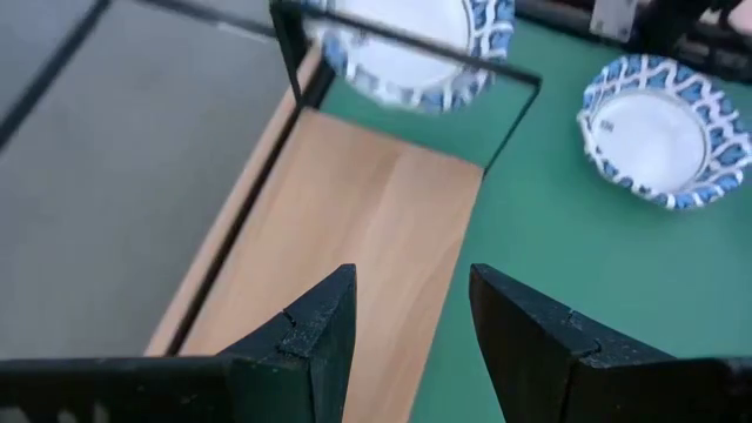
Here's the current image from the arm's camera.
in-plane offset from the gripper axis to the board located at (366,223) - Left by 2.4 centimeters, down by 7.8 centimeters.
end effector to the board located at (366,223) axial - 24.7 centimeters.
